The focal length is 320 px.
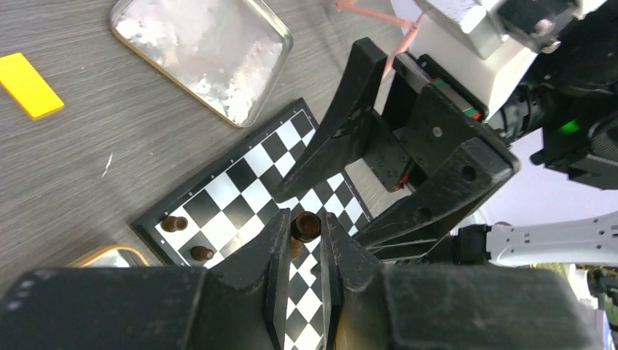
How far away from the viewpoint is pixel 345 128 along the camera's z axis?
203mm

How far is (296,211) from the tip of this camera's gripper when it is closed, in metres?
0.279

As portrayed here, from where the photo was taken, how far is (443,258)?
0.608 m

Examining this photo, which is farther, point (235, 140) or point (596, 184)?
point (235, 140)

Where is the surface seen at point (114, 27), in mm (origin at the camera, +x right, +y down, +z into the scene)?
(-198, -152, 319)

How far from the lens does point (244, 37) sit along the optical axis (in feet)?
1.404

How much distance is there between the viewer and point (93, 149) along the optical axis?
11.66 inches

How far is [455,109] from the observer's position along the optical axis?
15.2 centimetres

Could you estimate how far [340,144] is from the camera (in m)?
0.214

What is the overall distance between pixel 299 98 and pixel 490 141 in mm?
368

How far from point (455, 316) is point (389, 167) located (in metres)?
0.196

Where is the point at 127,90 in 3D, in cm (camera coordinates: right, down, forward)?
(-18.7, -8.8, 32.2)

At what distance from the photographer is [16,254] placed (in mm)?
252

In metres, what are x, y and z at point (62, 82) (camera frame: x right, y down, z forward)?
(-0.227, -0.086, 0.287)

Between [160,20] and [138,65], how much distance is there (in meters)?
0.062

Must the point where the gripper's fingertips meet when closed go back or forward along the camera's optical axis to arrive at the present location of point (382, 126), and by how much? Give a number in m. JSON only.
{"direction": "forward", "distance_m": 0.060}

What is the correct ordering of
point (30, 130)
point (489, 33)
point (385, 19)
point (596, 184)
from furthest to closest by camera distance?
1. point (385, 19)
2. point (30, 130)
3. point (596, 184)
4. point (489, 33)

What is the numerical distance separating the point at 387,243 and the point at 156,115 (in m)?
0.280

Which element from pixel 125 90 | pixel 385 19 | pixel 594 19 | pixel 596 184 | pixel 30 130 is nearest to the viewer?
pixel 594 19

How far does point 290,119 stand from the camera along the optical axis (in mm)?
443

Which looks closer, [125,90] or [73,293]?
[73,293]

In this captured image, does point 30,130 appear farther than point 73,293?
Yes

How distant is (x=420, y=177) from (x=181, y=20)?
0.333m

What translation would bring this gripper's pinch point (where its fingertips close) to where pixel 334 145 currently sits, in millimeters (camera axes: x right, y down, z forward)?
(21, -39, 62)

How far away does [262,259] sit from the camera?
3.33 inches

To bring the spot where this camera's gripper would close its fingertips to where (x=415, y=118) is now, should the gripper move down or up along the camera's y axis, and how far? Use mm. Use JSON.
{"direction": "up", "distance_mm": 51}

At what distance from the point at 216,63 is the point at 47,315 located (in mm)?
404
